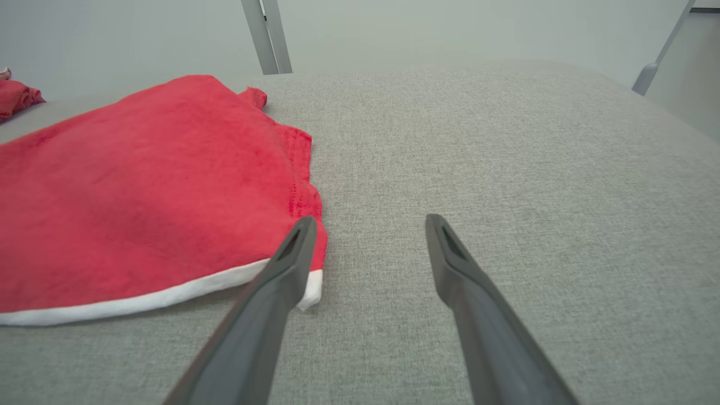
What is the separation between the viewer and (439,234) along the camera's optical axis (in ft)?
0.307

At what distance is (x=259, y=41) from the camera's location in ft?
2.122

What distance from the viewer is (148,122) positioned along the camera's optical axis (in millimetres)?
185

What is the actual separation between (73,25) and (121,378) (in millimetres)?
877

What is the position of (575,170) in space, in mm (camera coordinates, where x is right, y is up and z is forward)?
(160, 23, 204)

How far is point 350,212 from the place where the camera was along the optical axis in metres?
0.183

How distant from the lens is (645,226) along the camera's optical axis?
16.8 centimetres

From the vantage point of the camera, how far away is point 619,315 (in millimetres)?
133

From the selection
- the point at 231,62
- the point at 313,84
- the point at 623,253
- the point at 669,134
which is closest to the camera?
the point at 623,253

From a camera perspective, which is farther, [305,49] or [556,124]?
[305,49]

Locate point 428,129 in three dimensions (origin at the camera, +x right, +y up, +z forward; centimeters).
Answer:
(6.1, 6.4, 24.7)

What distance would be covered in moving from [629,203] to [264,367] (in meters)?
0.236

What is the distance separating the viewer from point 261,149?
7.34 inches

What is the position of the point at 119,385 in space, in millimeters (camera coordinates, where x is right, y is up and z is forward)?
(-114, -87, 125)

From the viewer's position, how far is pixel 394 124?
0.254 m

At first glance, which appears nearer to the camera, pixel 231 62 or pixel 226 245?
pixel 226 245

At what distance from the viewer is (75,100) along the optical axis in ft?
1.214

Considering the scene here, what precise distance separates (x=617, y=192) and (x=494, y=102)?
0.463 feet

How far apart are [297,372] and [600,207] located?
0.208 m

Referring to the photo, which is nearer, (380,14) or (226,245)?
(226,245)

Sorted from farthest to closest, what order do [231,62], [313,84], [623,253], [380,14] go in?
[231,62], [380,14], [313,84], [623,253]

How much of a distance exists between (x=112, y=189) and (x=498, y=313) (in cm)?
19.9

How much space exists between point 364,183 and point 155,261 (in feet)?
0.432
